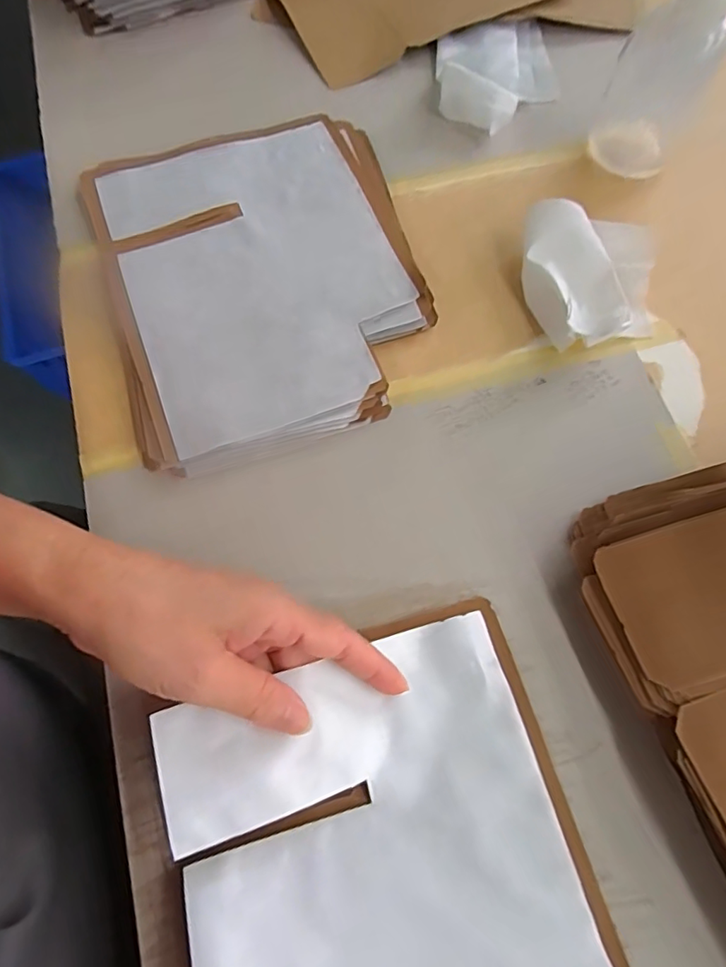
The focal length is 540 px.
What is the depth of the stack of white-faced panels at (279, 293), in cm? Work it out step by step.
Opposite edges: (230, 135), (300, 437)
Actual size ≈ 21.4 cm
Size in the image = sqrt((300 - 230)^2 + (437 - 135)^2) = 310 px
Distance = focal length * actual size / size in the image = 540 * 21.4 / 310 = 37.3 cm
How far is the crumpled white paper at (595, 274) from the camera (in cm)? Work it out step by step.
Opposite edges: (562, 198), (562, 351)
Actual size ≈ 10.3 cm
Size in the image = 351 - 198 = 153 px
Distance = focal length * actual size / size in the image = 540 * 10.3 / 153 = 36.4 cm
